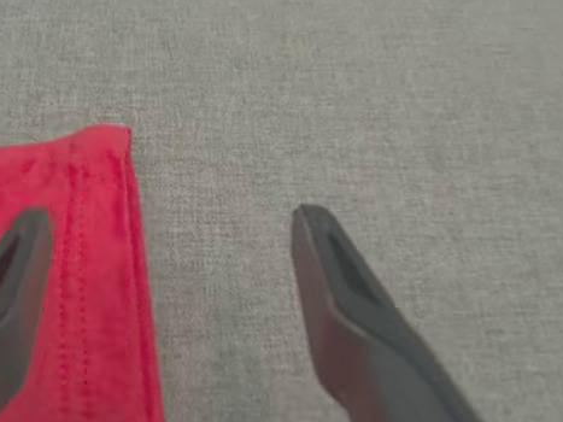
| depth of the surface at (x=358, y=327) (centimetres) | 8.6 |
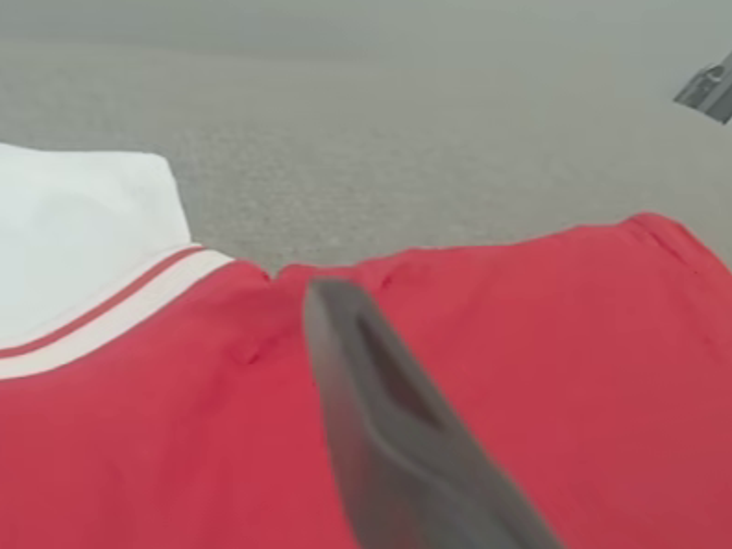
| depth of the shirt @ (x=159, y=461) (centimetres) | 24.2 |
